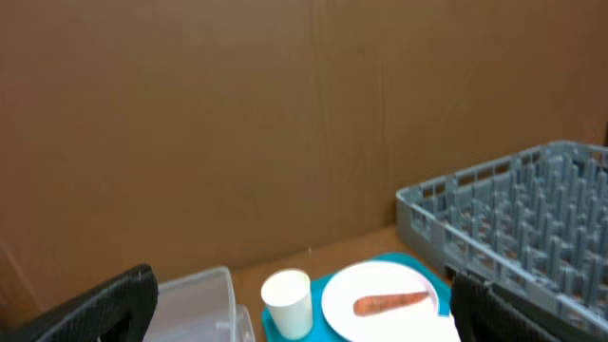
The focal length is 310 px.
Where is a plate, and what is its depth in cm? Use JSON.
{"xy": [370, 278], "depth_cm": 57.1}
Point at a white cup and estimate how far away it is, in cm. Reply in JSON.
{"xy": [286, 288], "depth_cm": 49.0}
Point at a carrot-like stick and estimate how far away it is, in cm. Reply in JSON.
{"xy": [372, 304], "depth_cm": 48.9}
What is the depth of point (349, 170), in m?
0.68
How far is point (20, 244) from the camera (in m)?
0.58
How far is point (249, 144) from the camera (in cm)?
61.0
